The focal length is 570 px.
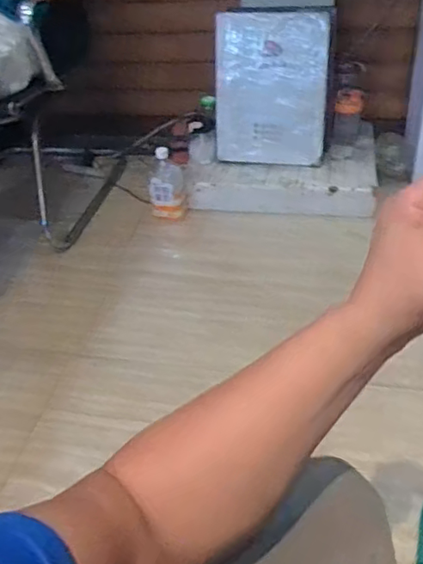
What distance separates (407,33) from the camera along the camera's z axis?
1.716 m

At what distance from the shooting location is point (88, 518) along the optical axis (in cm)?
36.8

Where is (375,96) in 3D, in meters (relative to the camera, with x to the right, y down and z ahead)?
(0.547, -0.618, 1.849)

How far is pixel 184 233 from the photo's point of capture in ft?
5.365

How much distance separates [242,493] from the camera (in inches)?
15.66

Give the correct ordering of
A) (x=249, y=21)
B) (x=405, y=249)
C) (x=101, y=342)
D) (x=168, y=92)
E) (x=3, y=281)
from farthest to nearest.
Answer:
(x=168, y=92)
(x=249, y=21)
(x=3, y=281)
(x=101, y=342)
(x=405, y=249)

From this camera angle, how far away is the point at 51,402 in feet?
3.772

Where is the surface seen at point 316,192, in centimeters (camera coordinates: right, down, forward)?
(30.2, -25.8, 161.8)

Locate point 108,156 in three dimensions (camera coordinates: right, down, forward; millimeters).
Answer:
(-358, -436, 1963)

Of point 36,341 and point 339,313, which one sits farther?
point 36,341

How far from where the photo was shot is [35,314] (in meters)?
1.328

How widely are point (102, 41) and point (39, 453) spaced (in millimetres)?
1217

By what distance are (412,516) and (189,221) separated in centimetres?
95.6

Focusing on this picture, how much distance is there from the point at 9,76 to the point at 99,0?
41.9cm

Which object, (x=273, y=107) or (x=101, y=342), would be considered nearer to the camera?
(x=101, y=342)

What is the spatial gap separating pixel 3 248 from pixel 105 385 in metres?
0.540

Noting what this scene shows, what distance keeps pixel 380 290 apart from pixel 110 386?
85.3cm

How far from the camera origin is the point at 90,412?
1138 mm

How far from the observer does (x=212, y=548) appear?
0.394 m

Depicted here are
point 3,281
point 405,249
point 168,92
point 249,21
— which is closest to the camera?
point 405,249

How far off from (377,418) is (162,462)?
0.808 m

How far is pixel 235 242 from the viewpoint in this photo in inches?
64.40

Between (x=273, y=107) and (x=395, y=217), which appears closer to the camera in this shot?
(x=395, y=217)
